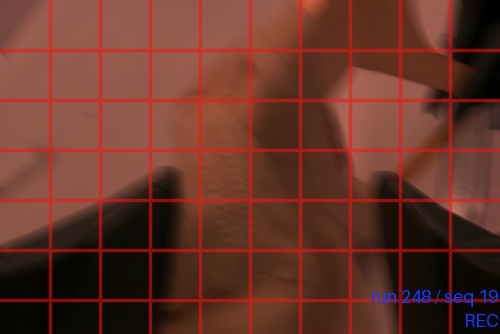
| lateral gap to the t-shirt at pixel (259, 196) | 0.5 centimetres to the left |
